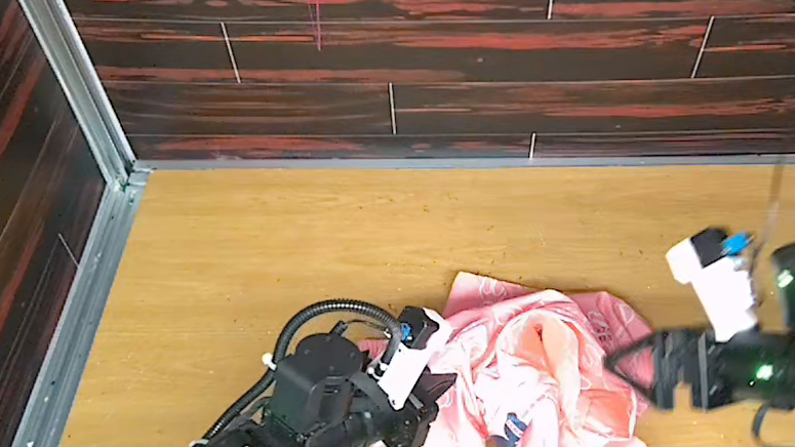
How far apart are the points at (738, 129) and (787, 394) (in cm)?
71.5
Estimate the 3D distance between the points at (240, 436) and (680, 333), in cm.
37.4
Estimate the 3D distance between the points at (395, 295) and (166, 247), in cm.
36.0
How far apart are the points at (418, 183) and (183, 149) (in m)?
0.40
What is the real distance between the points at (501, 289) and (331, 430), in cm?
45.2
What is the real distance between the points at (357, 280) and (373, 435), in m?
0.41
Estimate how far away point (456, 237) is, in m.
1.12
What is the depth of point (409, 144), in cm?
123.2
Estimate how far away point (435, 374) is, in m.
0.76
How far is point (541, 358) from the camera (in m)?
0.89
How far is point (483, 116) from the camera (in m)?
1.18
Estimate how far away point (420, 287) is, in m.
1.09
